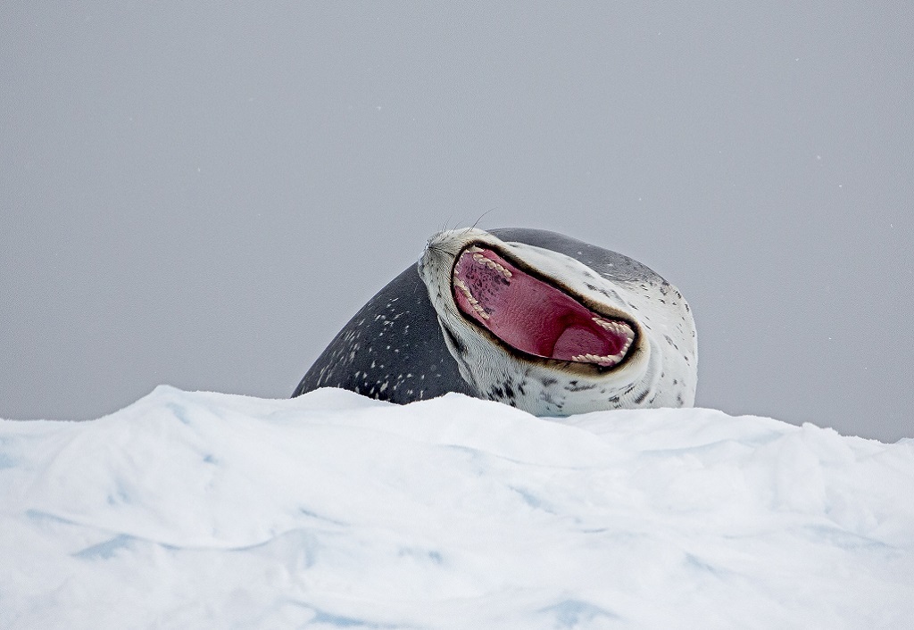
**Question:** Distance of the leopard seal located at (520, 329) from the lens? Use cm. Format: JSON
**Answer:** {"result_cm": 286}

